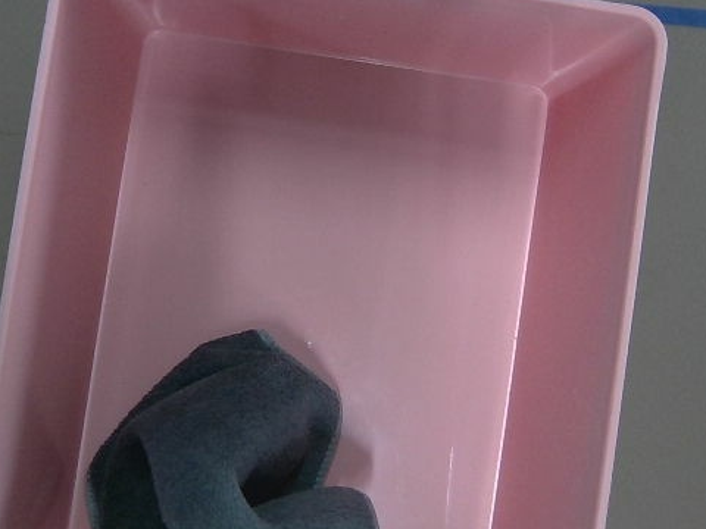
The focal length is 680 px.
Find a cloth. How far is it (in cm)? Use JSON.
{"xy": [233, 473], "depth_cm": 27.9}
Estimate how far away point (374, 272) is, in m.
0.368
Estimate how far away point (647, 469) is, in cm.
37.1
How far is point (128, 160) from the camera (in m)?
0.365
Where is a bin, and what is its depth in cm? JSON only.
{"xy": [78, 238], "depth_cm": 31.9}
